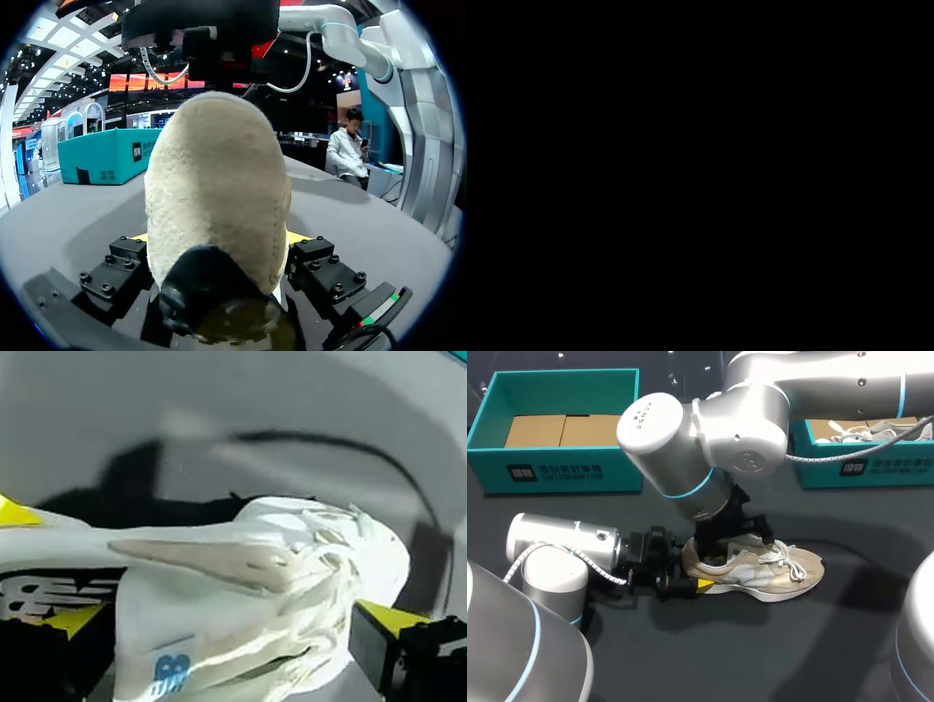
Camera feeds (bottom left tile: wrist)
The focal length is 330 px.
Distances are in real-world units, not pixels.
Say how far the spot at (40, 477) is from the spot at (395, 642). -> 7.0 inches
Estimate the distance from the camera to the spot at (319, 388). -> 9.2 inches
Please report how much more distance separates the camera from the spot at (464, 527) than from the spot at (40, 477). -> 7.6 inches
